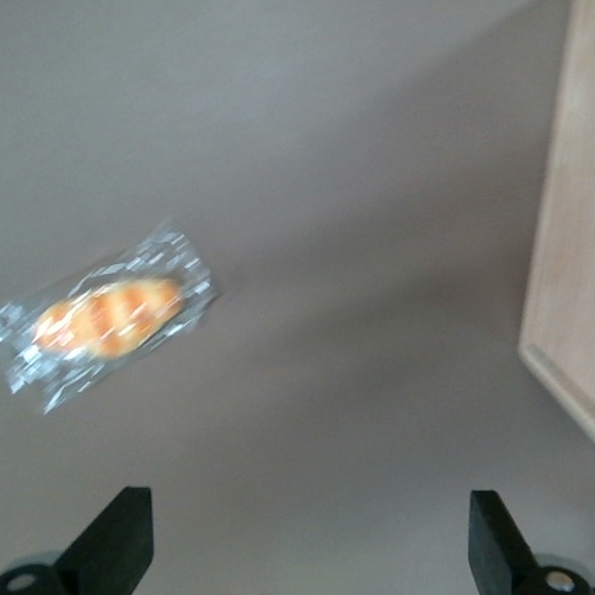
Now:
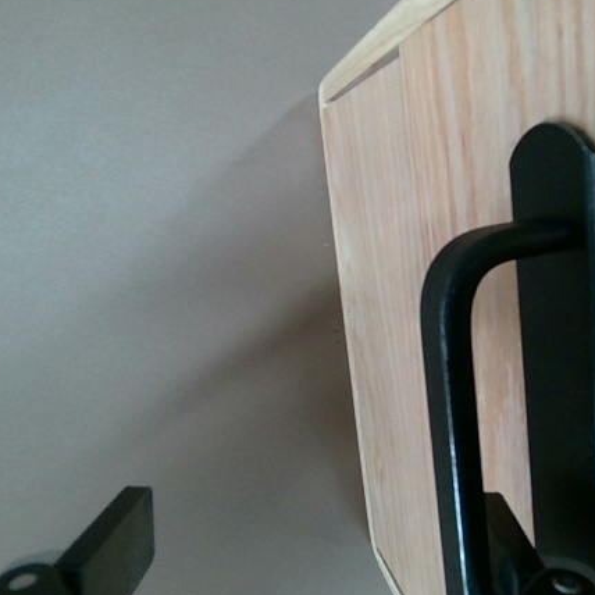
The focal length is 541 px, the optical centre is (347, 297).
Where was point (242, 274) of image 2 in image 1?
[482, 105]
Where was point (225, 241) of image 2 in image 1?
[478, 77]
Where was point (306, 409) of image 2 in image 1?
[497, 223]
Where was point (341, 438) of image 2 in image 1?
[514, 253]
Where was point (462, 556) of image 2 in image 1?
moved
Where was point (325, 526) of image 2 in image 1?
[485, 317]
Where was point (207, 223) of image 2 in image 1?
[470, 60]
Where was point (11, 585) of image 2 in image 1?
on the gripper
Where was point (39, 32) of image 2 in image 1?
out of view
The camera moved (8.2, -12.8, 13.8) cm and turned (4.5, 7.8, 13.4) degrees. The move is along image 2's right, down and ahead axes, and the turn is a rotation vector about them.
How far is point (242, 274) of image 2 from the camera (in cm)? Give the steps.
Match in image 1: (482, 105)
Lens distortion: small
Without the rotation = (482, 105) rotated by (-4.5, -7.8, -13.4) degrees = (363, 138)
Parallax in y = 138 - 274 = -136 px
Pixels from centre = 138 - 297 = -159 px
Depth = (focal length * move down - pixels from centre * move ahead) / parallax = (541 * (-12.8) - (-159) * 13.8) / (-136) = (-6924.8 - (-2194.2)) / (-136) = -4730.6 / (-136) = 34.8 cm
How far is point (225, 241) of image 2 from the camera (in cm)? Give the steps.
Match in image 1: (478, 77)
Lens distortion: small
Without the rotation = (478, 77) rotated by (-4.5, -7.8, -13.4) degrees = (353, 113)
Parallax in x = 353 - 225 = 128 px
Pixels from centre = 353 - 347 = 6 px
Depth = (focal length * move right - pixels from centre * move ahead) / parallax = (541 * 8.2 - 6 * 13.8) / 128 = (4436.2 - 82.8) / 128 = 4353.4 / 128 = 34.0 cm
